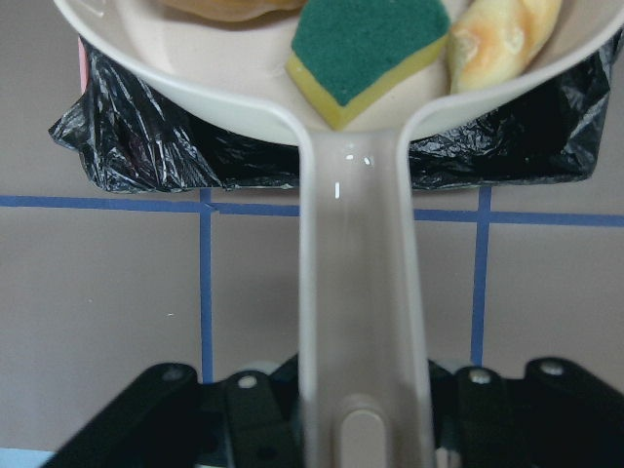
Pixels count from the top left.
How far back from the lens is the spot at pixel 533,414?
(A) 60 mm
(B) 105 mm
B
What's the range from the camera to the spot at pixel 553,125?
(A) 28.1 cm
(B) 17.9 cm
A
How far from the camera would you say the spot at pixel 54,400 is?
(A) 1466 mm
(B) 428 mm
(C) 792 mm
B
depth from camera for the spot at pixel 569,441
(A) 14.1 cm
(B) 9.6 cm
B
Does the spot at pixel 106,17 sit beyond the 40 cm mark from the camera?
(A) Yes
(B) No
B
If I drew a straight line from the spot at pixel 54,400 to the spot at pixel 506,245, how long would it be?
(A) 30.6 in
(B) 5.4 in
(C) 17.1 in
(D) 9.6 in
C
